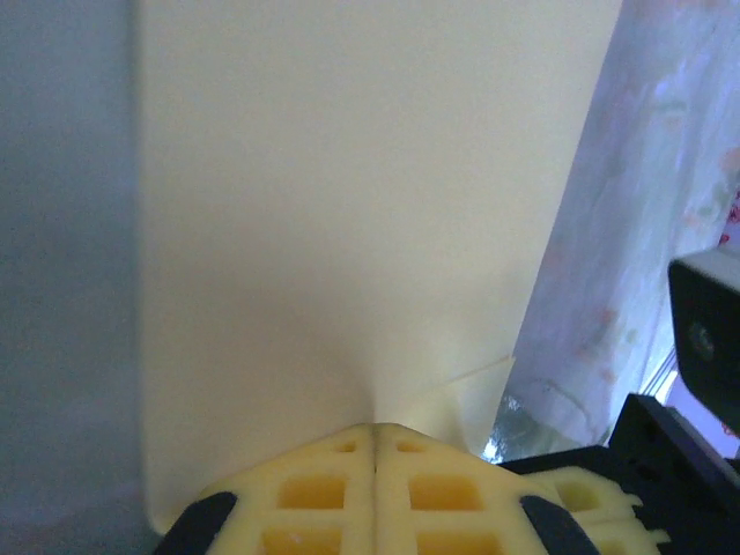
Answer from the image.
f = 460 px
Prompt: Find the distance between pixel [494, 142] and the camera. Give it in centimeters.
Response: 9.2cm

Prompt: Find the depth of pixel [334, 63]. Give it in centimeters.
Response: 5.8cm

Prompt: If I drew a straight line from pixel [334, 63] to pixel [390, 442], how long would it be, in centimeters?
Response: 6.2cm

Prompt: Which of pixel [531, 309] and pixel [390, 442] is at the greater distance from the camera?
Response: pixel [531, 309]

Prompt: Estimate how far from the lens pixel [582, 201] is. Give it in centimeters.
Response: 14.2cm

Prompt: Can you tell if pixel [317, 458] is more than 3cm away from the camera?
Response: yep

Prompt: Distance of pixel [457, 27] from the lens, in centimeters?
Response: 7.3cm

